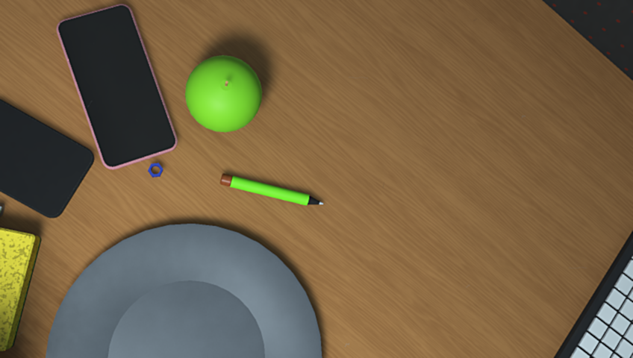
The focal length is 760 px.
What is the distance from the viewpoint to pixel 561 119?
0.843 m

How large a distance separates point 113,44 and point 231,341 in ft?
1.039

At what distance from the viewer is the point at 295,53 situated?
79.6cm

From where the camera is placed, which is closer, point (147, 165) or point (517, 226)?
point (147, 165)

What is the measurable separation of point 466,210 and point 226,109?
0.925ft

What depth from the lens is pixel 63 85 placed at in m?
0.748

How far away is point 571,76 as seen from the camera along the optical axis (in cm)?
85.2

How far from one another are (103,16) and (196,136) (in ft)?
0.495

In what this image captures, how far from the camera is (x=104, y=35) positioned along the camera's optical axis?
0.754 meters

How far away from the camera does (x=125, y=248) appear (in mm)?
724

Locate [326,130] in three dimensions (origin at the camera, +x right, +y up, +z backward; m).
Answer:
(0.011, 0.051, -0.791)

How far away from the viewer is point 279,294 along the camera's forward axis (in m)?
0.748

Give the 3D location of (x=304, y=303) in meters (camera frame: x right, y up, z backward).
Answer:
(-0.012, -0.124, -0.748)

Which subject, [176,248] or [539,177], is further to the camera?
[539,177]

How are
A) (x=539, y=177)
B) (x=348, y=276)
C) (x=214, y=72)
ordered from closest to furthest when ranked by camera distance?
1. (x=214, y=72)
2. (x=348, y=276)
3. (x=539, y=177)

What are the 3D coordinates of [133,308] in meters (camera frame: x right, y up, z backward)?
(-0.176, -0.125, -0.729)

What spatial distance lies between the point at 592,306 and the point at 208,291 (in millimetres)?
405

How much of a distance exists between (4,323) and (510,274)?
504mm

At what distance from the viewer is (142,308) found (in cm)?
73.0

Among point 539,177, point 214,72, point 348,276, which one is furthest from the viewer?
point 539,177

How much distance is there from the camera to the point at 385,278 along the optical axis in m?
0.782

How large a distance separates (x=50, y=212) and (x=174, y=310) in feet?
0.494
